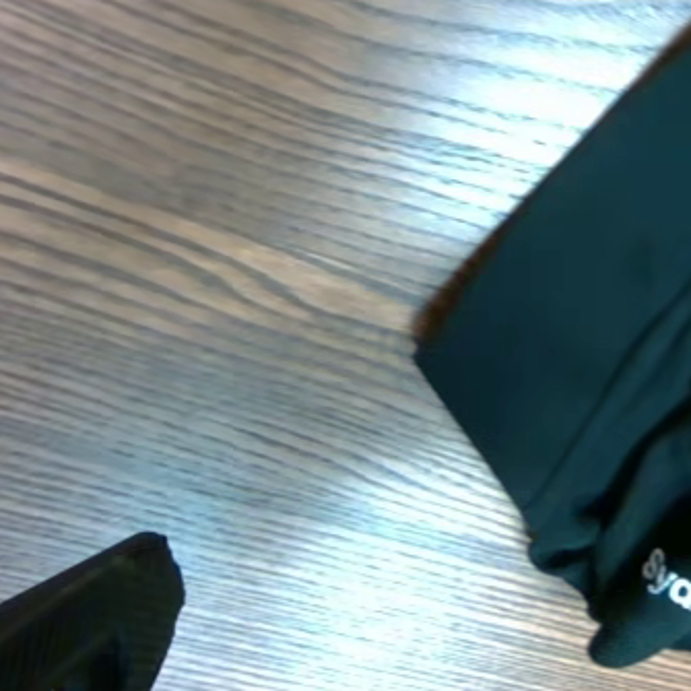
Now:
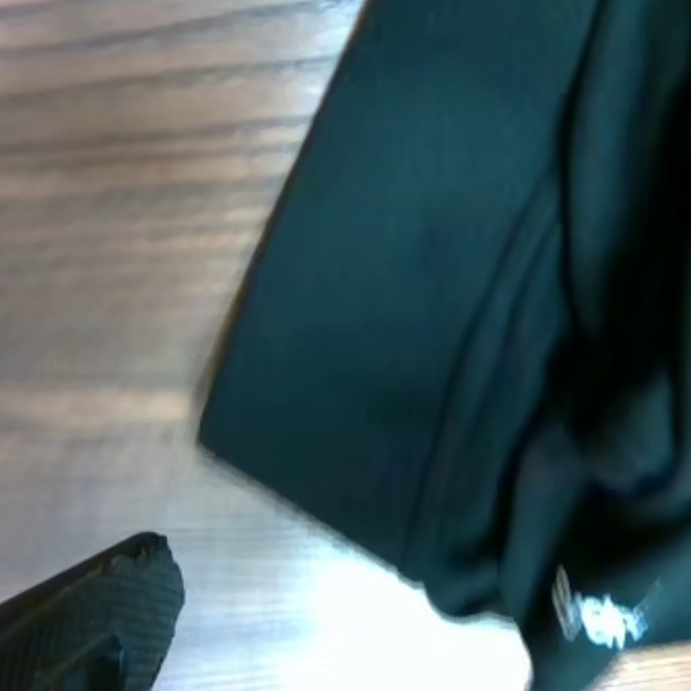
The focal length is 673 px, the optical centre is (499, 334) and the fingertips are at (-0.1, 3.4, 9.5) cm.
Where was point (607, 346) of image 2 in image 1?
out of view
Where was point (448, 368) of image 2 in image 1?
[622, 355]
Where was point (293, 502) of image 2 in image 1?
[462, 426]
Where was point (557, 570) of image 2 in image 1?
[654, 549]
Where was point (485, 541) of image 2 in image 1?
[595, 509]
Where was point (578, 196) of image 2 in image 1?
out of view
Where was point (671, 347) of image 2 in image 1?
out of view
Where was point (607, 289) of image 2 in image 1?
out of view
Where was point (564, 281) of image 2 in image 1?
out of view
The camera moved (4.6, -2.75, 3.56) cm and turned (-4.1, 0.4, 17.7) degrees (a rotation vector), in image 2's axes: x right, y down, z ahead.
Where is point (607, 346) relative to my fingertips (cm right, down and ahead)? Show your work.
Same point in image 1: out of view, so can't triangulate
Depth by eye ≈ 16.7 cm
Right of the camera = (x - centre x) · depth / focal length = (607 - 499) · 16.7 / 673 = 2.7 cm
Down from the camera = (y - centre y) · depth / focal length = (346 - 334) · 16.7 / 673 = 0.3 cm
From the fingertips = (right, down, depth) - fingertips = (2.7, 0.3, 16.7) - (-0.1, 3.4, 9.5) = (2.8, -3.1, 7.2) cm
Is that point where the fingertips would close? no
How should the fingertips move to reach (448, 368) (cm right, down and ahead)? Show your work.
Same point in image 1: (622, 355)
Lens distortion: small
Corrected for the turn = (622, 355) rotated by (4.1, -0.4, -17.7) degrees = (611, 270)
Shift in x = 611 - 448 = 163 px
Pixels from centre = 611 - 499 = 112 px
Depth = (focal length · move right - pixels from centre · move ahead) / shift = (673 · 4.6 - 112 · 3.56) / 163 = (3095.8 - 398.72) / 163 = 2697.08 / 163 = 16.5 cm
Right of the camera = (x - centre x) · depth / focal length = (448 - 499) · 16.5 / 673 = -1.3 cm
Down from the camera = (y - centre y) · depth / focal length = (368 - 334) · 16.5 / 673 = 0.8 cm
From the fingertips = (right, down, depth) - fingertips = (-1.3, 0.8, 16.5) - (-0.1, 3.4, 9.5) = (-1.2, -2.6, 7.0) cm
Is that point where the fingertips would close? no
